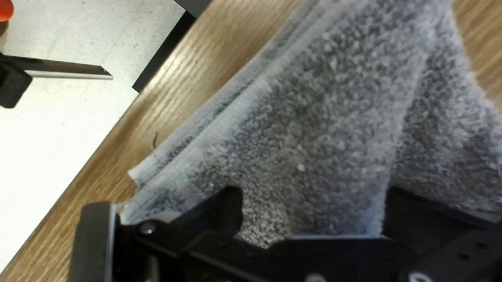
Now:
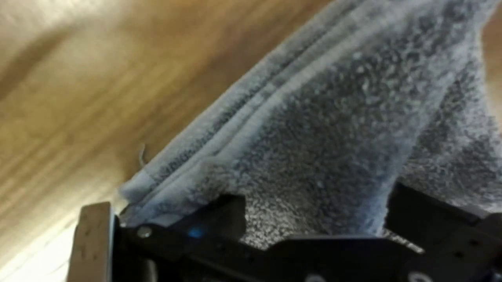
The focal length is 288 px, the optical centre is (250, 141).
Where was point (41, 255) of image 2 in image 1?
hidden
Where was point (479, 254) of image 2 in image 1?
on the gripper
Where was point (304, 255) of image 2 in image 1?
on the gripper
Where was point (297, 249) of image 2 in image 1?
on the gripper
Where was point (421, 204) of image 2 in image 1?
on the gripper
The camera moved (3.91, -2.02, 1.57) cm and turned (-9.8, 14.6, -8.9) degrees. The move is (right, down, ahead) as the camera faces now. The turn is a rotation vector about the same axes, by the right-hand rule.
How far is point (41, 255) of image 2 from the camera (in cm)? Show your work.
Same point in image 1: hidden, so can't triangulate
Depth by eye: about 15.2 cm
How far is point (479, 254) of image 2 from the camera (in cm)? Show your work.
Same point in image 1: it moves with the camera, so can't triangulate
Depth by eye: about 7.7 cm
